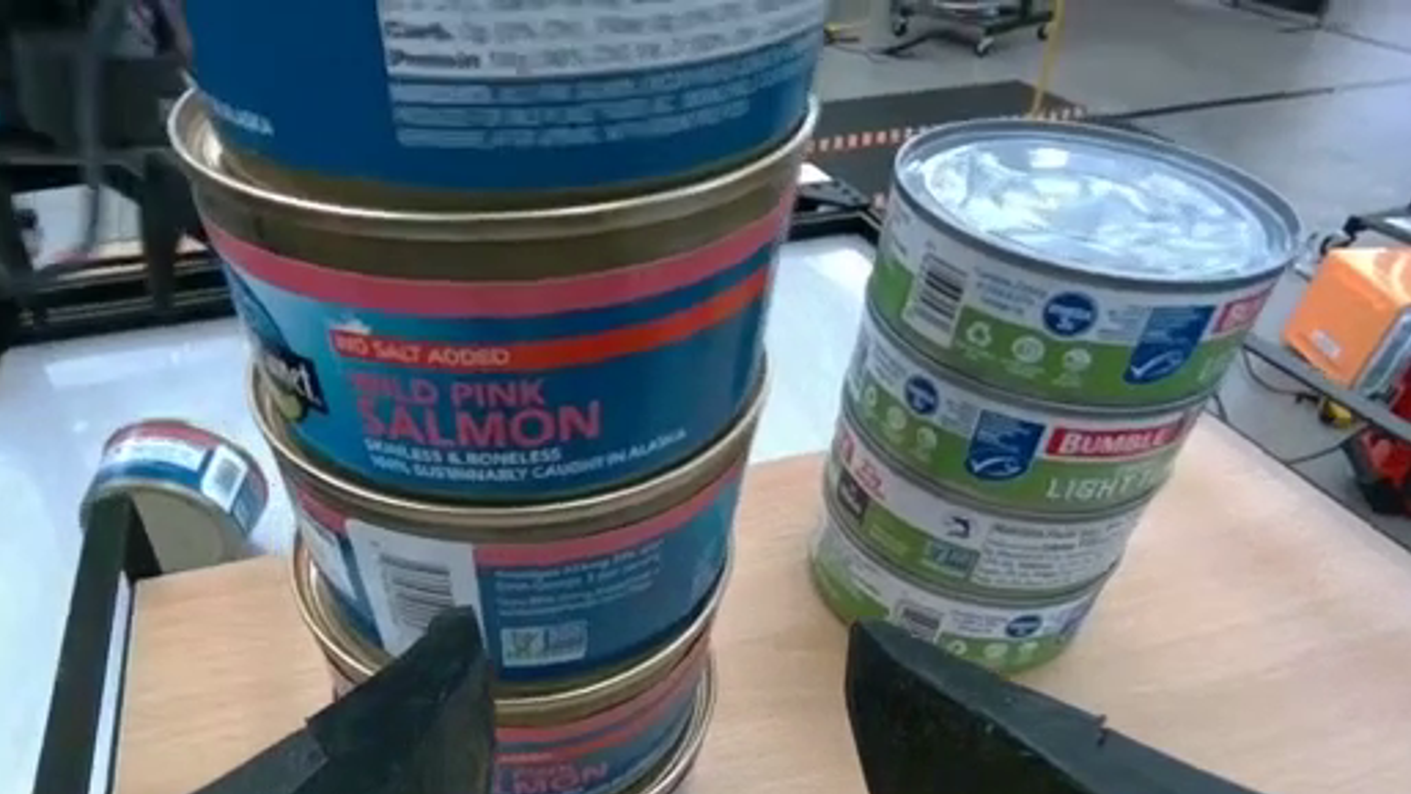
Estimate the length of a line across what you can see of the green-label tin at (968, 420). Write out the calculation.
Actual size ≈ 7.7 cm
Endpoints: (846, 389), (1167, 471)
Apparent size = √((1167 − 846)² + (471 − 389)²) = 331 px
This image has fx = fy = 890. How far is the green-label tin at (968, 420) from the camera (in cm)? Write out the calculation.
Depth = focal length × actual size / apparent size = 890 × 7.7 / 331 = 20.7 cm
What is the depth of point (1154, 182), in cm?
20.5
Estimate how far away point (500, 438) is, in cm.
10.9
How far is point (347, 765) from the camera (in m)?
0.069
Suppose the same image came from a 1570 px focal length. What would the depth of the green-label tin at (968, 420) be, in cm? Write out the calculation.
Depth = focal length × actual size / apparent size = 1570 × 7.7 / 331 = 36.5 cm
